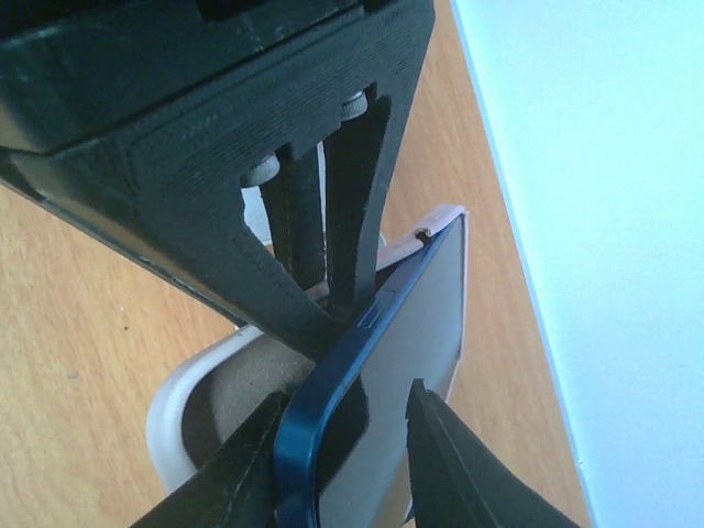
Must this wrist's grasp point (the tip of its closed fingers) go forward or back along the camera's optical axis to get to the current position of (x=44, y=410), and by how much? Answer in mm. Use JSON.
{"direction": "forward", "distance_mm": 149}

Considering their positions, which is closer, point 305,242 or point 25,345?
point 305,242

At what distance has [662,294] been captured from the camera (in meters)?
0.43

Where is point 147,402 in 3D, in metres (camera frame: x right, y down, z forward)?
(-0.128, 0.090, 0.274)

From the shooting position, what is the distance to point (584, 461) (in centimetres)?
56.2

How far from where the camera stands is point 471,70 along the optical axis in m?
0.52

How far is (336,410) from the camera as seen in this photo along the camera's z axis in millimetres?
80

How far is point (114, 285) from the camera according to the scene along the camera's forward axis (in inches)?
10.70

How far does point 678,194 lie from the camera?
1.317 ft

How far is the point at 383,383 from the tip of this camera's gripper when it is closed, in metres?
0.01

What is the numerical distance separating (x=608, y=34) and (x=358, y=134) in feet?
1.49

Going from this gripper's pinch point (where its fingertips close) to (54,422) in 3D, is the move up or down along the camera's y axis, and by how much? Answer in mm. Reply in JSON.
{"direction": "down", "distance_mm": 59}

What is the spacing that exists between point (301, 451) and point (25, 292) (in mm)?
250

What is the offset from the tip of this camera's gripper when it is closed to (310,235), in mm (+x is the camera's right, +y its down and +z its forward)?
(-10, -40, 14)

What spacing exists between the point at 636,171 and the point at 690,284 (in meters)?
0.12

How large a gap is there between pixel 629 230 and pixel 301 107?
48.6cm

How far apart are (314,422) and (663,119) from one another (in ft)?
1.52

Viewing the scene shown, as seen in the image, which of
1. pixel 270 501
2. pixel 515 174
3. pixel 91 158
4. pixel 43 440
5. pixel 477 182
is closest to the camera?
pixel 91 158

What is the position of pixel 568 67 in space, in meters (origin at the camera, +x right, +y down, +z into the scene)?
(0.229, -0.202, 0.447)

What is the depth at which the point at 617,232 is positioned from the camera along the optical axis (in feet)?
1.48

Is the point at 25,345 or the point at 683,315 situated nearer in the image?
the point at 25,345

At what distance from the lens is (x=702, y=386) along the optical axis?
43.0 cm

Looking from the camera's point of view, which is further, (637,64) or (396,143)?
(637,64)

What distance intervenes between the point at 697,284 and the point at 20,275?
1.793ft

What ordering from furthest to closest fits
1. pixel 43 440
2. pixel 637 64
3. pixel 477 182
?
1. pixel 477 182
2. pixel 637 64
3. pixel 43 440

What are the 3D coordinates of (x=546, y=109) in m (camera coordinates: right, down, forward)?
(0.218, -0.168, 0.476)

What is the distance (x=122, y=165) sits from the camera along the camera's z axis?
3.9cm
